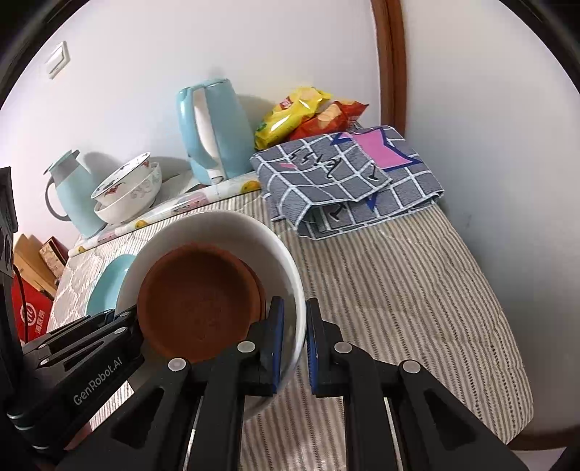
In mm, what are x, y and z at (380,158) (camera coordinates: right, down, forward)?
(135, -140, 316)

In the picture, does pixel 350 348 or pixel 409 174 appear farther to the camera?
pixel 409 174

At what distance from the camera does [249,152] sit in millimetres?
400

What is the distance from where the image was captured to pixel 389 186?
30.9cm

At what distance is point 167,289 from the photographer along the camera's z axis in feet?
0.378

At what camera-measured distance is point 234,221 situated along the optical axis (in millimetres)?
125

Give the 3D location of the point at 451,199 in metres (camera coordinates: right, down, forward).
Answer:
(0.349, -0.105, 0.398)

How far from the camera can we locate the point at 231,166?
0.386 m

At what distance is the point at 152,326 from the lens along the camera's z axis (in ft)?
0.332

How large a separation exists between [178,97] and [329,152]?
0.261m

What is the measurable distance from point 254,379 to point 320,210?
0.851 feet

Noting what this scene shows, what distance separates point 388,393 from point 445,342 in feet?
0.608

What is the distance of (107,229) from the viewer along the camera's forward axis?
396 millimetres

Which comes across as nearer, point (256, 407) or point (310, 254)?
point (256, 407)

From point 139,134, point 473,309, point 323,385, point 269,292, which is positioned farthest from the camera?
point 139,134

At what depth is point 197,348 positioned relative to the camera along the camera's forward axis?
11.0 centimetres

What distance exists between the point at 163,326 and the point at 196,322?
0.068ft

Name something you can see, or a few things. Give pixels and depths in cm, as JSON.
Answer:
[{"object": "bed", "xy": [398, 290], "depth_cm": 23.5}, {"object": "brown bowl", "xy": [195, 300], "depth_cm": 12.4}]
